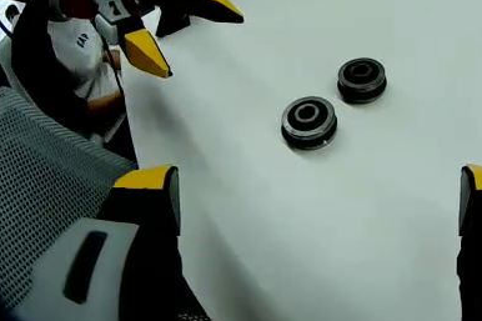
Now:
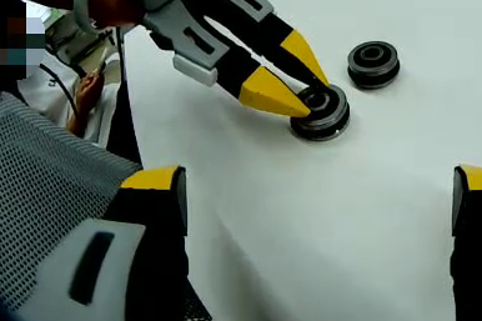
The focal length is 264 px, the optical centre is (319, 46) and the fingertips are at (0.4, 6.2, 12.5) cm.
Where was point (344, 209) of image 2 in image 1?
[330, 214]
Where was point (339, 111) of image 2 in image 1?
[327, 123]
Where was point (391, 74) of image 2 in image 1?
[378, 90]
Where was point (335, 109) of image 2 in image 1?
[323, 121]
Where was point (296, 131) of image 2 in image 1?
[286, 140]
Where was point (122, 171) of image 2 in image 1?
[119, 169]
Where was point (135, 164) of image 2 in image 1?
[131, 162]
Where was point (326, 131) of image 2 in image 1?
[314, 142]
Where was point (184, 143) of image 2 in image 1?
[178, 143]
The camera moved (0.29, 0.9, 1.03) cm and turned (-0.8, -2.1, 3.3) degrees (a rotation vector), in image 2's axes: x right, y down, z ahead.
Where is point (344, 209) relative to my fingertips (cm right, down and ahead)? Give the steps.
In image 1: (330, 214)
Lens distortion: too large to triangulate
Depth by eye ≈ 13.1 cm
Right of the camera ≈ 1.4 cm
Down from the camera ≈ 9.4 cm
From the fingertips = (right, down, depth) − fingertips = (1.4, 9.4, 13.1) − (0.4, 6.2, 12.5) = (1.0, 3.2, 0.6) cm
Would closing now pinch that exact spot? no
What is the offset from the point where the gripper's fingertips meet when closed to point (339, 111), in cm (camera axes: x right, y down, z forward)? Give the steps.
In image 1: (327, 123)
Lens distortion: small
Without the rotation = (327, 123) rotated by (0.8, 2.1, -3.3) degrees = (341, 118)
Disparity in y = 118 − 111 = 7 px, too small to triangulate
Depth by eye ≈ 17.3 cm
Right of the camera = (x − centre x) × depth / focal length = (339 − 319) × 17.3 / 264 = 1.3 cm
Down from the camera = (y − centre y) × depth / focal length = (111 − 46) × 17.3 / 264 = 4.3 cm
From the fingertips = (right, down, depth) − fingertips = (1.3, 4.3, 17.3) − (0.4, 6.2, 12.5) = (0.9, -1.9, 4.8) cm
Would closing now pinch that exact spot? no
